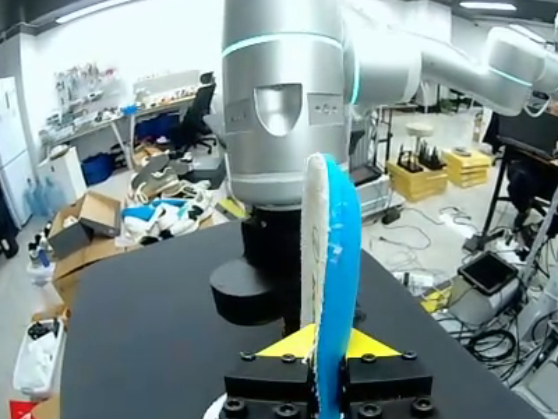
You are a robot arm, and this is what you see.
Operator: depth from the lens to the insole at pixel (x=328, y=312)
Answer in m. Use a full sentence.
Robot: The camera is separated from the insole at pixel (x=328, y=312) by 0.09 metres.
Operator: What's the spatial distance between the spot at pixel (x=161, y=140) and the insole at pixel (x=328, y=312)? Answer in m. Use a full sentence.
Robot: The 3D distance between the spot at pixel (x=161, y=140) and the insole at pixel (x=328, y=312) comes to 4.19 metres.
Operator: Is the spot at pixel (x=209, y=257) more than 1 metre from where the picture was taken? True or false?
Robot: False.
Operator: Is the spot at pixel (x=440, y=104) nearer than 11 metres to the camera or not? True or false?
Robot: True.
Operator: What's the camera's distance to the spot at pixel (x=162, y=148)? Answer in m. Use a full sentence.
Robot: The distance between the lens and the spot at pixel (x=162, y=148) is 3.67 metres.
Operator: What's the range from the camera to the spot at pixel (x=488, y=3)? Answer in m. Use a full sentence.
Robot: The spot at pixel (x=488, y=3) is at a depth of 3.54 metres.
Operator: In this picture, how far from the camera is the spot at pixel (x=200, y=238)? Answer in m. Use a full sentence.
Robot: From the lens, the spot at pixel (x=200, y=238) is about 0.73 metres away.
